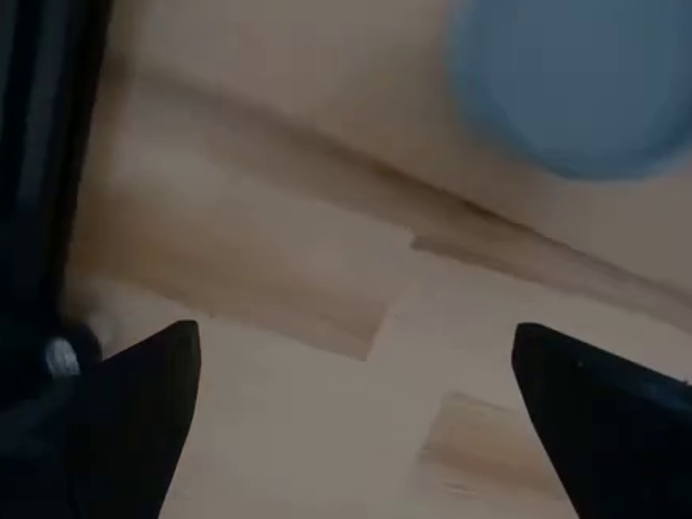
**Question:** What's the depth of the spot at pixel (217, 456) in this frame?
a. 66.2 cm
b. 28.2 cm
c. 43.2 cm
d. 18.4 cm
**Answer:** d. 18.4 cm

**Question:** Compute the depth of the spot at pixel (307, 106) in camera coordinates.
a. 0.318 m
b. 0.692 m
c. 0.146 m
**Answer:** c. 0.146 m

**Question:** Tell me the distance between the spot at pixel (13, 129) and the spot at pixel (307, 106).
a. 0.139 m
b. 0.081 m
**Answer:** b. 0.081 m

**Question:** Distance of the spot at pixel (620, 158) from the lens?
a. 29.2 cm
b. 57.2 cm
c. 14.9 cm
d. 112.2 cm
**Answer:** c. 14.9 cm

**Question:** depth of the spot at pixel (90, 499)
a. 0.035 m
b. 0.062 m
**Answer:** b. 0.062 m

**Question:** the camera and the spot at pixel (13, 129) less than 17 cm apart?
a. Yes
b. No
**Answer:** a. Yes

